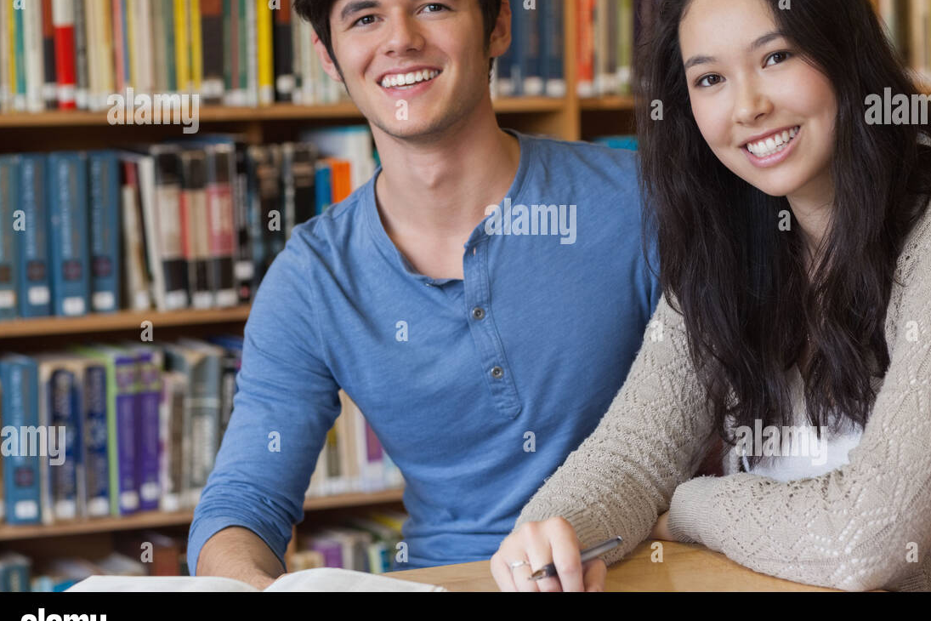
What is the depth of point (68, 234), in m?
2.334
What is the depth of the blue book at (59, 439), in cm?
235.7
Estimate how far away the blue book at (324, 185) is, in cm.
250.8
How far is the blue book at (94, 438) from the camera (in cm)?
238.5
